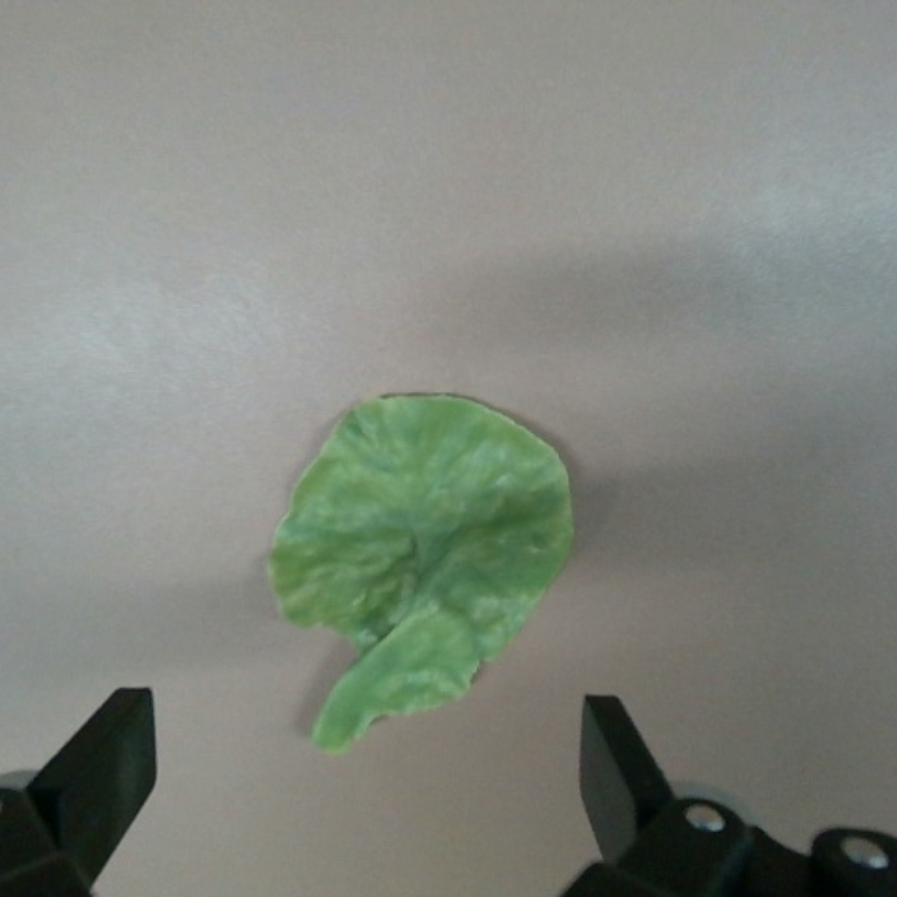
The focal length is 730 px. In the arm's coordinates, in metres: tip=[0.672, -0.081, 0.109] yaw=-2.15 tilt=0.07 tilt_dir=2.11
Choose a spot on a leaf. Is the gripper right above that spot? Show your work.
Leaf: at (423, 533)
Going straight down, the gripper lands at: (396, 579)
Error right in the picture ≈ 0.011 m
Error up in the picture ≈ 0.018 m
Picture right, in the arm's axes = (cos(yaw), sin(yaw)) = (cos(-2.15), sin(-2.15)) = (-0.547, -0.837)
Picture up, in the arm's axes = (-sin(yaw), cos(yaw)) = (0.837, -0.547)
Move = error right × picture right + error up × picture up = 0.011 × (-0.547, -0.837) + 0.018 × (0.837, -0.547) = (0.009, -0.019) m
Goal = tip + move = (0.672, -0.081) + (0.009, -0.019) = (0.681, -0.100) m
Distance to move = √(0.009² + (-0.019)²) = 0.021 m
Lined up (within 0.02 m)? 0.021 ≥ 0.02, so no
